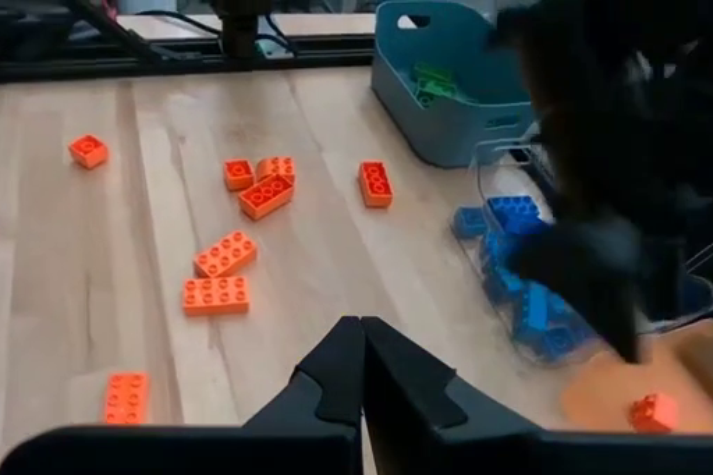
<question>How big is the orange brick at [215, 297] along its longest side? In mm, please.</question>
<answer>64</answer>
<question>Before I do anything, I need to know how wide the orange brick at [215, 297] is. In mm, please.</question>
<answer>35</answer>
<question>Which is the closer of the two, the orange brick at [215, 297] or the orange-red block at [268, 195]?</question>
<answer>orange brick</answer>
